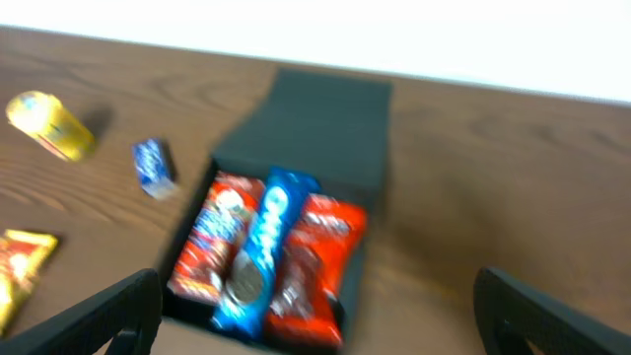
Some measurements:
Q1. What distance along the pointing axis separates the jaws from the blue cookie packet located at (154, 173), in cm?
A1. About 32 centimeters, forward only.

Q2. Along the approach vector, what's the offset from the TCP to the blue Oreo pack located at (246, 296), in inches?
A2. That'd be 6 inches.

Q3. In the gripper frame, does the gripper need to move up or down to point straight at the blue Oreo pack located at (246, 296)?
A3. In the tool frame, the vertical direction toward the blue Oreo pack located at (246, 296) is down.

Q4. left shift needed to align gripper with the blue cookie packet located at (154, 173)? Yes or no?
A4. Yes

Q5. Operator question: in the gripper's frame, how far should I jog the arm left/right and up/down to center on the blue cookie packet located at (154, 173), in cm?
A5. Move the gripper 22 centimeters left and 10 centimeters down.

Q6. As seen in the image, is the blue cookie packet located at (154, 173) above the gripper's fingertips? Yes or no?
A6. Yes.

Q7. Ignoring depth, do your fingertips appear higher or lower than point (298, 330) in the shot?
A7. The fingertips are higher in the shot.

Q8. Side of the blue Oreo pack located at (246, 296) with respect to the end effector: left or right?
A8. Left, as far as I can tell.

